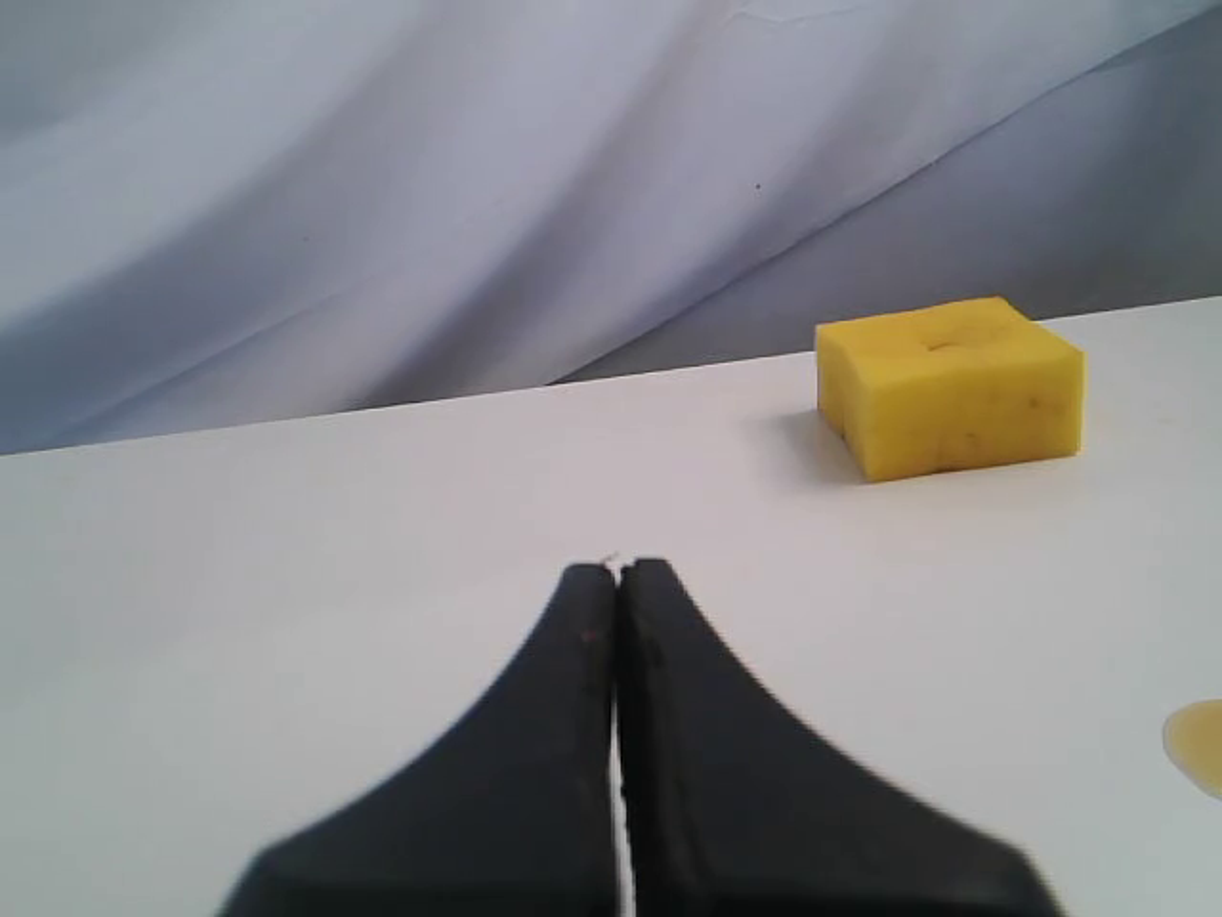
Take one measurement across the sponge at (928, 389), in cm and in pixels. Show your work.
True size ≈ 13.9 cm
Endpoints: (820, 404), (1083, 369)
Size in the image = √((1083 - 820)² + (404 - 369)²) = 265 px
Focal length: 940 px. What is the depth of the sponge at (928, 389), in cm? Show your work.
Depth = focal length · true size / size in the image = 940 · 13.9 / 265 = 49.3 cm
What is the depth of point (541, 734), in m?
0.08
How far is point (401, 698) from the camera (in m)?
0.39
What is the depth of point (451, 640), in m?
0.42
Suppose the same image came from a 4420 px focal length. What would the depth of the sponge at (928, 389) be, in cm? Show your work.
Depth = focal length · true size / size in the image = 4420 · 13.9 / 265 = 231.8 cm
